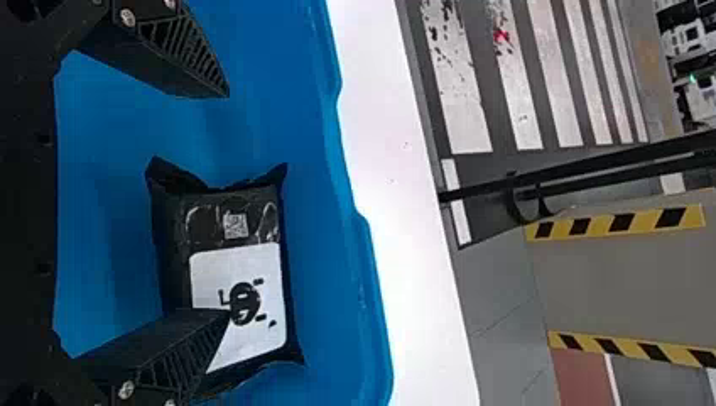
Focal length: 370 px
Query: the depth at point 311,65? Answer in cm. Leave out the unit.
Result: 24
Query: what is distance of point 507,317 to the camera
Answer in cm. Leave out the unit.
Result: 189
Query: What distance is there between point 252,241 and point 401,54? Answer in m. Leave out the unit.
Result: 0.29
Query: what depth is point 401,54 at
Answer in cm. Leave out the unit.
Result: 41
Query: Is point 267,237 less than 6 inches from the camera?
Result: nope
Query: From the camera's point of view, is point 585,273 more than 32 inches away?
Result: yep
